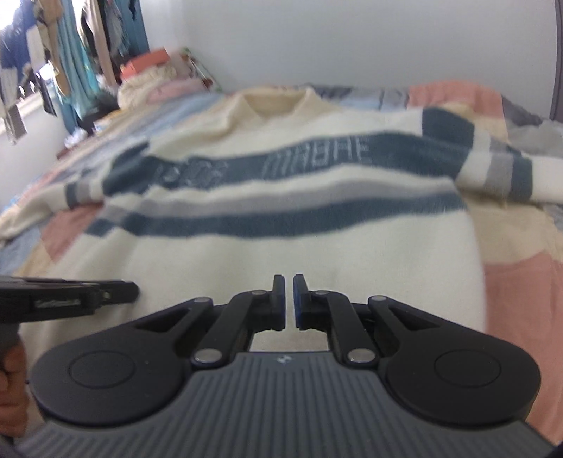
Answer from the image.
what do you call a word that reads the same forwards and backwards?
A word that reads the same both ways is called a palindrome.
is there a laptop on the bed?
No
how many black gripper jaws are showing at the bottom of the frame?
Two
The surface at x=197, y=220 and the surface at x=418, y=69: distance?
148.2 cm
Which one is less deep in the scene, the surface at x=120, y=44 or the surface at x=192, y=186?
the surface at x=192, y=186
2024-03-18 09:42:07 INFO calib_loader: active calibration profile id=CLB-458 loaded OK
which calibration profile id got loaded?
The loaded calibration profile id is CLB-458.
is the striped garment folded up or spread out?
Spread out
